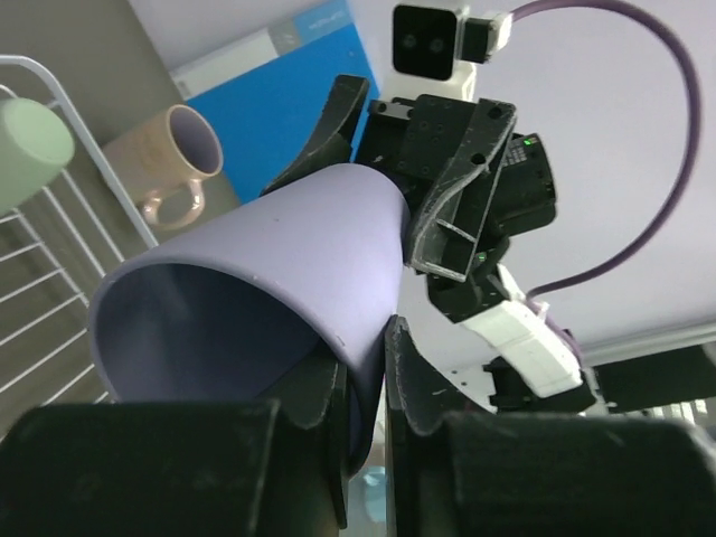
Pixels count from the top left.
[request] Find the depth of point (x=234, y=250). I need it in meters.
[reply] 0.107 m
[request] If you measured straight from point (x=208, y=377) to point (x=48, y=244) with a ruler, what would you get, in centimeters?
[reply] 37.7 cm
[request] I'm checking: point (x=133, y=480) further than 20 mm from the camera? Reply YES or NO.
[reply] YES
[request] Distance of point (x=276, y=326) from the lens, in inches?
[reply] 7.1 in
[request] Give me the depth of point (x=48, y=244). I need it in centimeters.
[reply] 42.6 cm
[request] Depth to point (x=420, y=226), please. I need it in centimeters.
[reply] 19.2 cm
